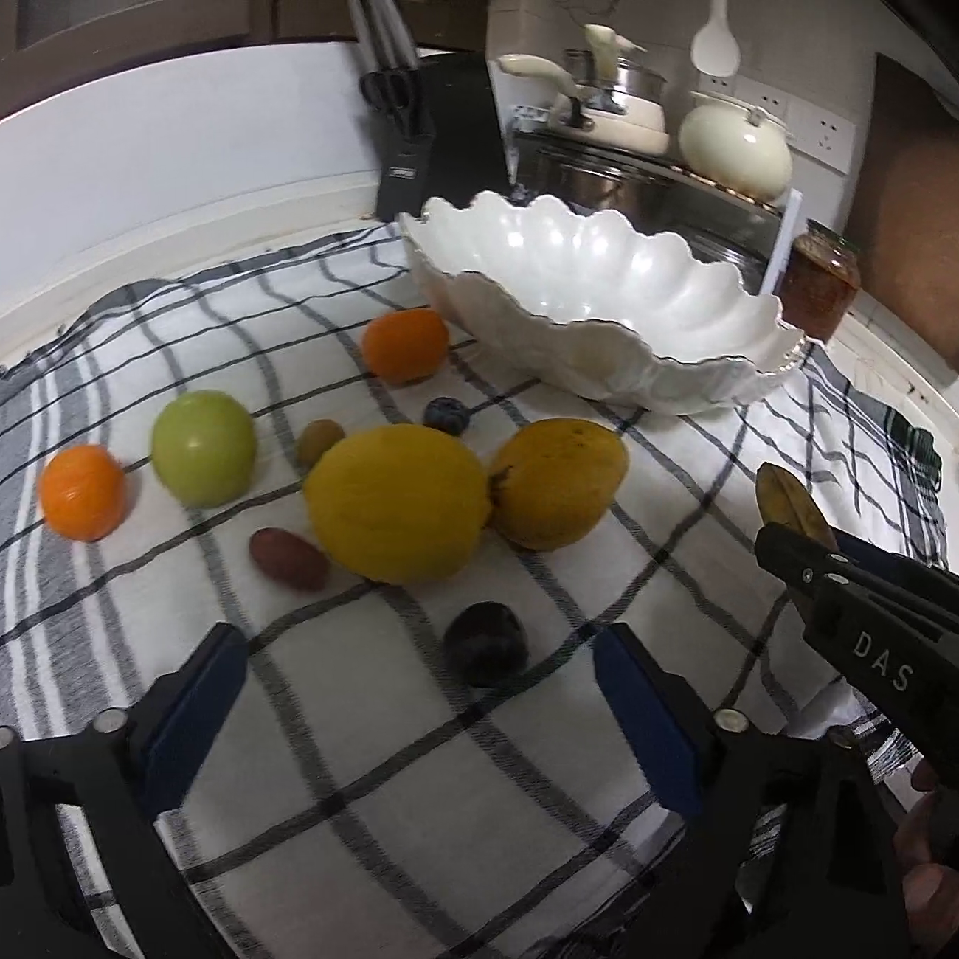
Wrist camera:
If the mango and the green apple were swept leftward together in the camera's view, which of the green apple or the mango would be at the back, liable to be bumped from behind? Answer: The mango.
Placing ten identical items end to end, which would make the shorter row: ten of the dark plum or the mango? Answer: The dark plum.
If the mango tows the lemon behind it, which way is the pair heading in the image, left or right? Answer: Right.
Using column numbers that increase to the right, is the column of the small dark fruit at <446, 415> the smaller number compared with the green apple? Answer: No.
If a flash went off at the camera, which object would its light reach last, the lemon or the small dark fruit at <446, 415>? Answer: The small dark fruit.
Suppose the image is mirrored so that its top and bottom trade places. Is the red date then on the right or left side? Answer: Left.
